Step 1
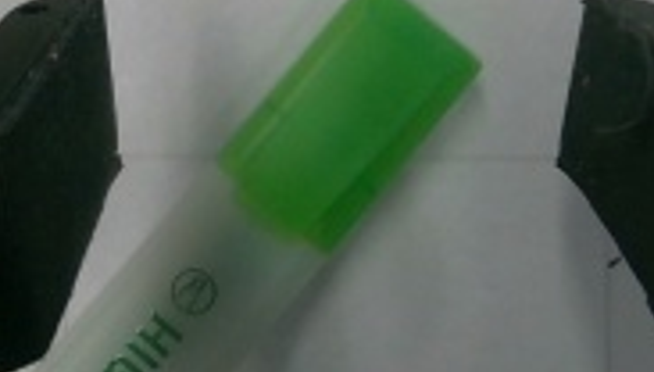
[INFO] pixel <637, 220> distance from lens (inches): 3.9
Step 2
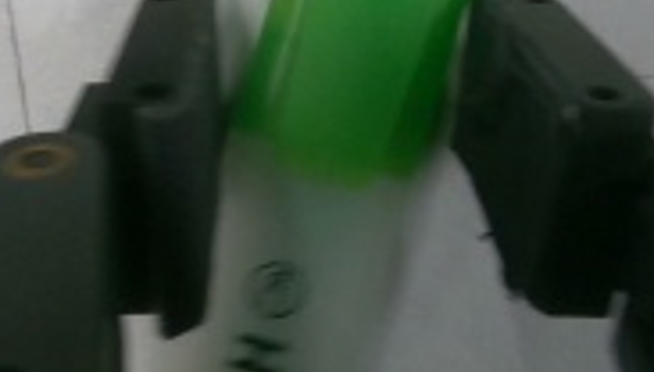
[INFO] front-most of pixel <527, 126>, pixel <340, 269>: pixel <527, 126>
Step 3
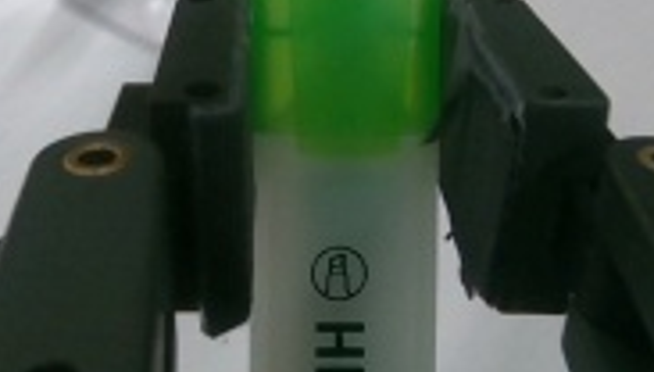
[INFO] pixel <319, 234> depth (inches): 4.0
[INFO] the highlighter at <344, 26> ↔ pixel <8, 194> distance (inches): 7.7
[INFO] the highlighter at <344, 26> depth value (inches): 3.9
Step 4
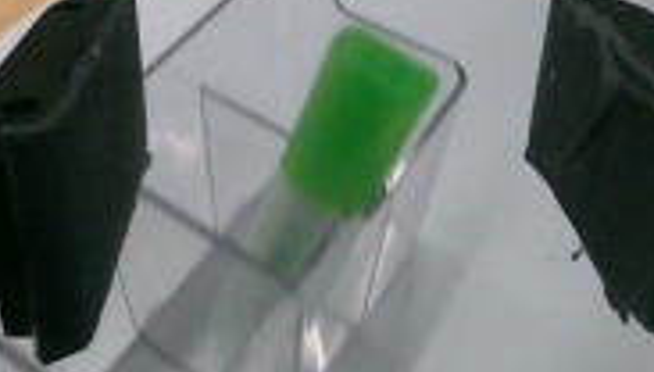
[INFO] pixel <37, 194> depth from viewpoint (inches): 3.2
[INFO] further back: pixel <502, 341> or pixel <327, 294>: pixel <502, 341>
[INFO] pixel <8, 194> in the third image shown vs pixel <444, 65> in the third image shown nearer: pixel <444, 65> in the third image shown
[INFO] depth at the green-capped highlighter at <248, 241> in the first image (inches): 4.8
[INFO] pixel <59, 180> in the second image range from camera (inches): 2.7
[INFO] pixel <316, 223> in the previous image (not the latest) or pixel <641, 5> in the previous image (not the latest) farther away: pixel <641, 5> in the previous image (not the latest)
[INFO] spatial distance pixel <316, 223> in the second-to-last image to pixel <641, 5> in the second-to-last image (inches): 9.7
